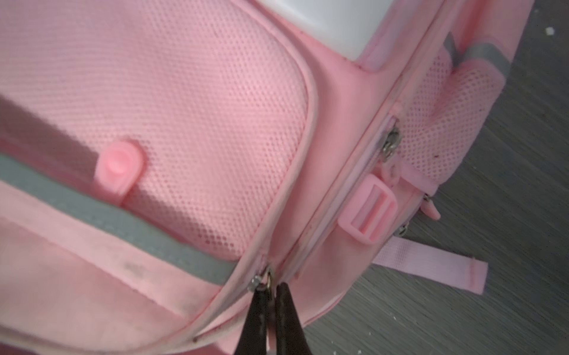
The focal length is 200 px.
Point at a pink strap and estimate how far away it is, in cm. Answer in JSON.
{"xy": [459, 271], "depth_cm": 16.9}
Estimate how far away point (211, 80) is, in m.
0.068
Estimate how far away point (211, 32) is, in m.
0.068
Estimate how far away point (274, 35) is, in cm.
6.7
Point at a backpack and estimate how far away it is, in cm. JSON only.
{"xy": [230, 143], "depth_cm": 6.9}
